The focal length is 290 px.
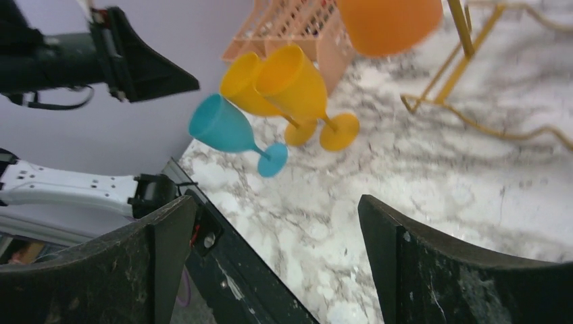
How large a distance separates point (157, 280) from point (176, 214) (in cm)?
2.8

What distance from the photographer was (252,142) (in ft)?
1.65

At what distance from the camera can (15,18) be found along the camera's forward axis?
0.894 ft

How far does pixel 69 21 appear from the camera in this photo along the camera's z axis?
626 mm

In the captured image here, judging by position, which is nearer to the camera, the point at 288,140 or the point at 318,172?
the point at 318,172

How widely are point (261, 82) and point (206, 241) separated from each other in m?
0.34

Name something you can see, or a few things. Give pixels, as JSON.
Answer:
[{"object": "orange glass", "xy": [388, 23]}]

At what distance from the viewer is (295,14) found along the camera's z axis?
26.14 inches

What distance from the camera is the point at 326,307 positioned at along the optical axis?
378 mm

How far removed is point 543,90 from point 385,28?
9.17 inches

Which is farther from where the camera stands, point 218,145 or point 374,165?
point 218,145

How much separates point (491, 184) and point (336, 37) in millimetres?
348

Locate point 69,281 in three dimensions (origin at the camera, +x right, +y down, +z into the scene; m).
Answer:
(-0.048, 0.026, 0.064)

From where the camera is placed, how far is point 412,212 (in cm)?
36.3

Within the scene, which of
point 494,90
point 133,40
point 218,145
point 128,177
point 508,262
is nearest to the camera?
point 508,262

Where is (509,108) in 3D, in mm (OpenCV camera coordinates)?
(264, -66, 345)

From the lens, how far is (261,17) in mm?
756

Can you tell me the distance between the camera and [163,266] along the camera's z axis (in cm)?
11.1
